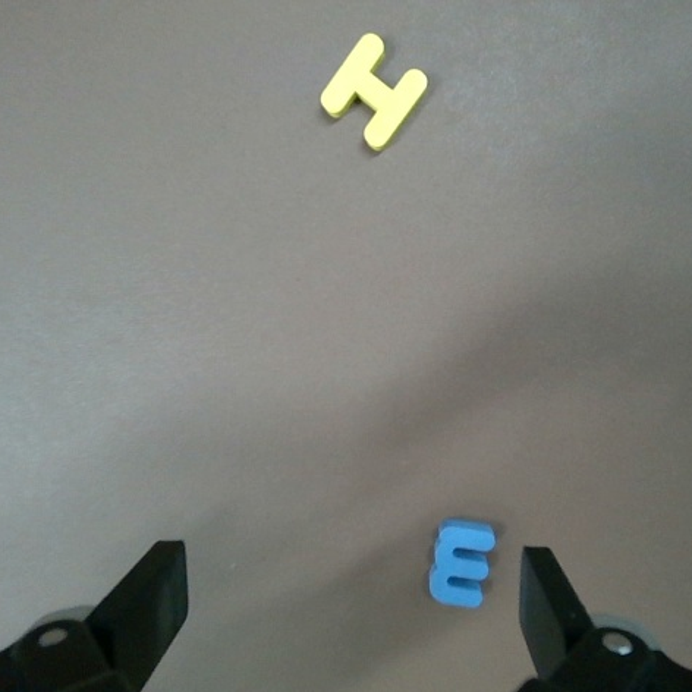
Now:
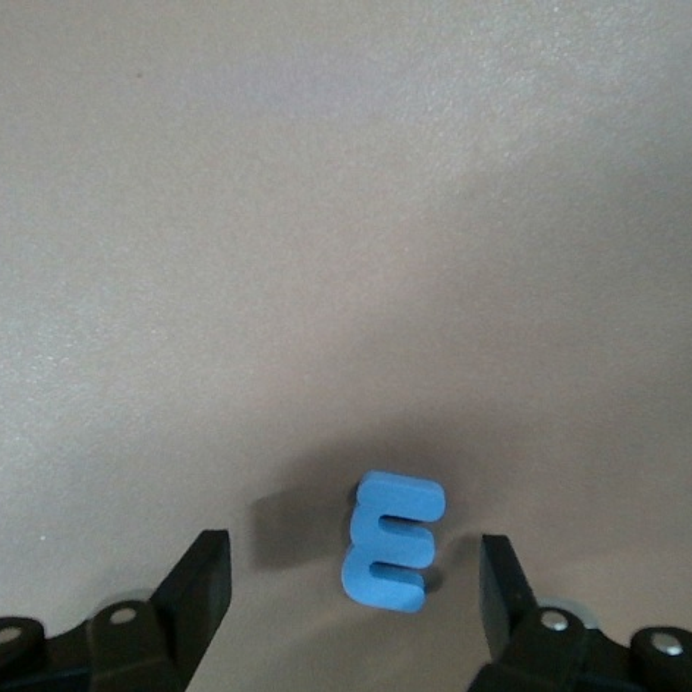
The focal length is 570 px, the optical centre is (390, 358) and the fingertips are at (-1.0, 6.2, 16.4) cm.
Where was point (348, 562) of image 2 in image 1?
[433, 577]
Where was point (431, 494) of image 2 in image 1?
[487, 535]
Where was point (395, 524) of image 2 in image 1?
[463, 553]
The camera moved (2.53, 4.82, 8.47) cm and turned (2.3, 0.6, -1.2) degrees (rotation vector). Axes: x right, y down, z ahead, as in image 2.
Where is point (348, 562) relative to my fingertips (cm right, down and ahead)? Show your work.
In image 1: (433, 577)
Lens distortion: small
Corrected for the turn = (433, 577) rotated by (-2.3, -0.6, 1.2) degrees = (423, 604)
Parallax in x = 423 - 348 = 75 px
Pixels from centre = 423 - 390 = 33 px
Depth = (focal length * move right - pixels from centre * move ahead) / parallax = (570 * 2.53 - 33 * 8.47) / 75 = (1442.1 - 279.51) / 75 = 1162.59 / 75 = 15.5 cm
Right of the camera = (x - centre x) * depth / focal length = (348 - 390) * 15.5 / 570 = -1.1 cm
Down from the camera = (y - centre y) * depth / focal length = (562 - 358) * 15.5 / 570 = 5.5 cm
Offset = (right, down, depth) - fingertips = (-1.1, 5.5, 15.5) - (-1.0, 6.2, 16.4) = (-0.1, -0.7, -0.9) cm
Between the fingers? yes
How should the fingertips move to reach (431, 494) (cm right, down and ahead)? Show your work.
In image 1: (487, 535)
Lens distortion: small
Corrected for the turn = (487, 535) rotated by (-2.3, -0.6, 1.2) degrees = (478, 562)
Parallax in y = 562 - 494 = 68 px
Pixels from centre = 562 - 358 = 204 px
Depth = (focal length * move down - pixels from centre * move ahead) / parallax = (570 * 4.82 - 204 * 8.47) / 68 = (2747.4 - 1727.88) / 68 = 1019.52 / 68 = 15.0 cm
Right of the camera = (x - centre x) * depth / focal length = (431 - 390) * 15.0 / 570 = 1.1 cm
Down from the camera = (y - centre y) * depth / focal length = (494 - 358) * 15.0 / 570 = 3.6 cm
Offset = (right, down, depth) - fingertips = (1.1, 3.6, 15.0) - (-1.0, 6.2, 16.4) = (2.1, -2.6, -1.4) cm
Between the fingers? no
